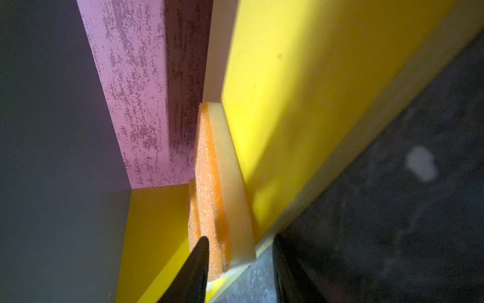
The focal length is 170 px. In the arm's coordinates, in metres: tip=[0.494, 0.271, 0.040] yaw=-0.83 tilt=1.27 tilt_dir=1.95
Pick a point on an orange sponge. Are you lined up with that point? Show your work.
Orange sponge: at (222, 207)
Going straight down, the gripper lands at: (236, 244)
Offset right in the image ≈ -0.006 m
Offset up in the image ≈ 0.018 m
Image right, in the arm's axes = (cos(yaw), sin(yaw)) = (cos(-0.83), sin(-0.83)) = (0.675, -0.738)
Image up, in the arm's axes = (-sin(yaw), cos(yaw)) = (0.738, 0.675)
Move = offset right · image right + offset up · image up = -0.006 · (0.675, -0.738) + 0.018 · (0.738, 0.675) = (0.009, 0.017) m
New position = tip + move = (0.494, 0.271) + (0.009, 0.017) = (0.503, 0.288) m
Length of the move = √(0.009² + 0.017²) = 0.019 m
Lined up (within 0.02 m)? 0.019 < 0.02, so yes
